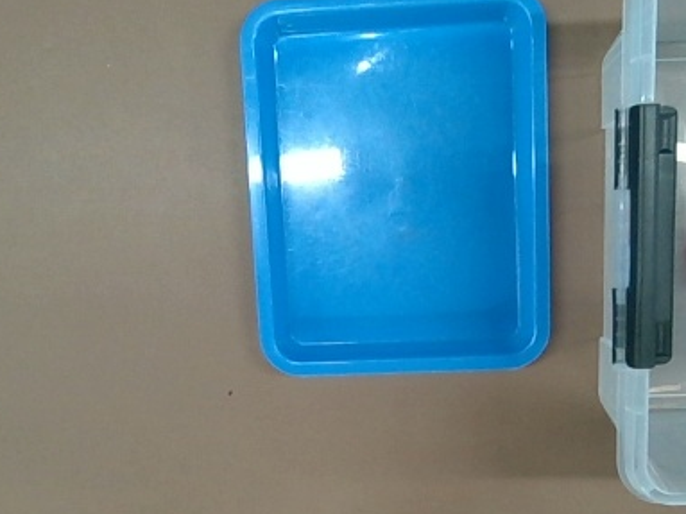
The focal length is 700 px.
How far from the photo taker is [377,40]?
25.30 inches

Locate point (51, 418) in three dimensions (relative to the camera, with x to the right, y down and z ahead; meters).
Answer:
(-0.289, 0.160, 0.689)

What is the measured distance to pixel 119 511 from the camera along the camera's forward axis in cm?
68.7

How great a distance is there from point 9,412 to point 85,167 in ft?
0.836

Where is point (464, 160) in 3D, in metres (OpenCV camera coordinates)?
(0.111, -0.087, 0.640)

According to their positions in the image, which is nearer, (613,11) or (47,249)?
(613,11)

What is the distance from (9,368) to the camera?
0.690m

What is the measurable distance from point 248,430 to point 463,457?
0.692 ft

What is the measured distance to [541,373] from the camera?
0.641 meters

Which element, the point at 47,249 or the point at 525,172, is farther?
the point at 47,249

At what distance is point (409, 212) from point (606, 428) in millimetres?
279

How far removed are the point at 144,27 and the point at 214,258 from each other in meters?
0.217

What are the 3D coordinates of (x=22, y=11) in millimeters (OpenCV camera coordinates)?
(-291, -222, 671)

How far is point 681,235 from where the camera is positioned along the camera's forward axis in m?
0.624

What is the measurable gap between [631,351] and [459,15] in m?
0.328

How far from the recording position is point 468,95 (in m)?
0.638

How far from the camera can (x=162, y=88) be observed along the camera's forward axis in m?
0.663

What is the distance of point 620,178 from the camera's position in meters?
0.478

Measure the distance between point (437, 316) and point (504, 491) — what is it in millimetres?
185

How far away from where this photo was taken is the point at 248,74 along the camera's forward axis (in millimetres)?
635
